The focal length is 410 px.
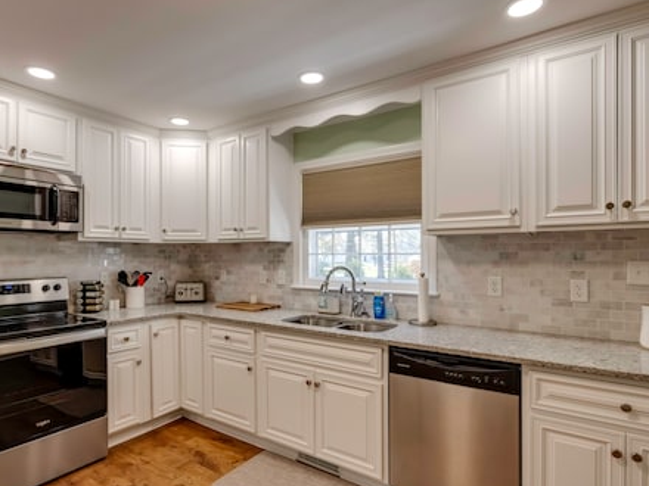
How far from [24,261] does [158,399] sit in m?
1.40

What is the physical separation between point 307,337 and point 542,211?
145cm

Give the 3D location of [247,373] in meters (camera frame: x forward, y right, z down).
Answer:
(2.80, -0.54, 0.90)

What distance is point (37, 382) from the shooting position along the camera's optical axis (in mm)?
2275

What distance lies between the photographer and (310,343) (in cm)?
252

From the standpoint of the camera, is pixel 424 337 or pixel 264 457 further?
pixel 264 457

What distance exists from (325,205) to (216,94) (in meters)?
1.14

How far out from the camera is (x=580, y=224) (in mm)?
2053

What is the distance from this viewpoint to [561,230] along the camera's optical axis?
7.07 ft

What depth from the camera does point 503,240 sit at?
8.24ft

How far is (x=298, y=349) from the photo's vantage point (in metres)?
2.56

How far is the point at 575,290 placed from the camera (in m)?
2.30

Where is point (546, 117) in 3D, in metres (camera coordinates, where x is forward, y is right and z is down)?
(2.14, 1.08, -0.62)

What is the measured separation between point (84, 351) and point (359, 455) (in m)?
1.81

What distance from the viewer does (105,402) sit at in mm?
2630

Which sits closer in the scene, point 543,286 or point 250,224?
point 543,286

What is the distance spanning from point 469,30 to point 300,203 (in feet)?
5.76

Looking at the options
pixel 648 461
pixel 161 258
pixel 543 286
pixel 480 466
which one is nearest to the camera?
pixel 648 461

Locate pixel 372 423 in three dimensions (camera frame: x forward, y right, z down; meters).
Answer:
(2.29, 0.26, 1.00)

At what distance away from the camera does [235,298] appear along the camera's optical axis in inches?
145

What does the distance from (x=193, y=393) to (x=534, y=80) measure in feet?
9.87

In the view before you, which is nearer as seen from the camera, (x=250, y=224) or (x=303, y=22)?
(x=303, y=22)

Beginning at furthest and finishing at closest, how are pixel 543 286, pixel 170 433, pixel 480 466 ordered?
pixel 170 433, pixel 543 286, pixel 480 466
